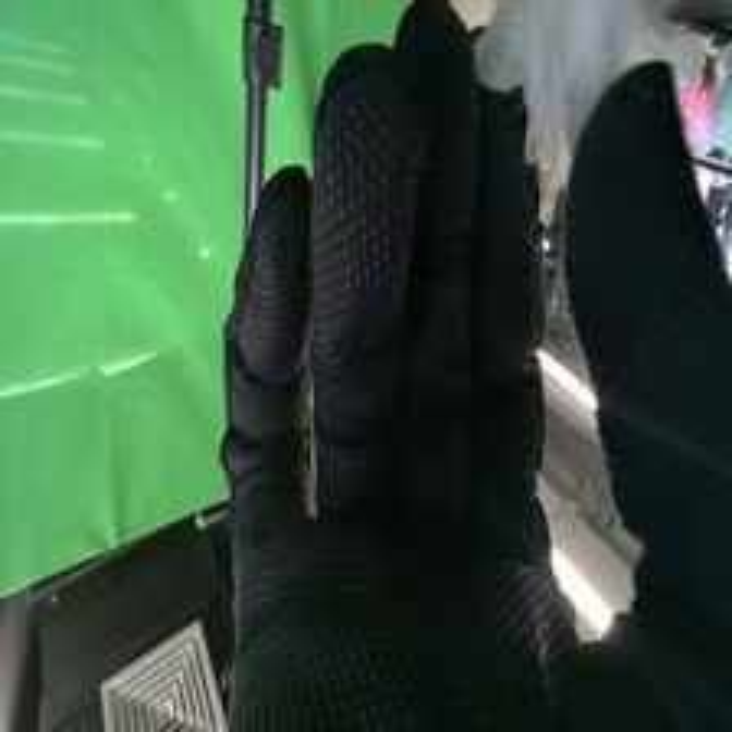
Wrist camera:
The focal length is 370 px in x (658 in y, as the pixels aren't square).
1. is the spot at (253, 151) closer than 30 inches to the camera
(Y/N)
Y
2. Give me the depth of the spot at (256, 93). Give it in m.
About 0.316 metres.
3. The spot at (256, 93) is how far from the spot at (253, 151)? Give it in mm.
Estimated: 29 millimetres.
